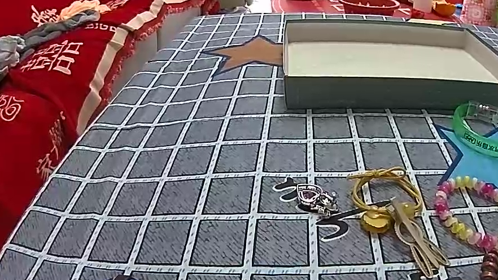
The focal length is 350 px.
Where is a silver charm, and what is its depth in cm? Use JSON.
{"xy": [313, 198], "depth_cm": 24.1}
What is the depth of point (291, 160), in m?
0.279
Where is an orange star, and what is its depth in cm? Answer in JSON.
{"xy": [260, 51], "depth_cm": 47.0}
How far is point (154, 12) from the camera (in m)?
1.426
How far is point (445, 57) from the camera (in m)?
0.447
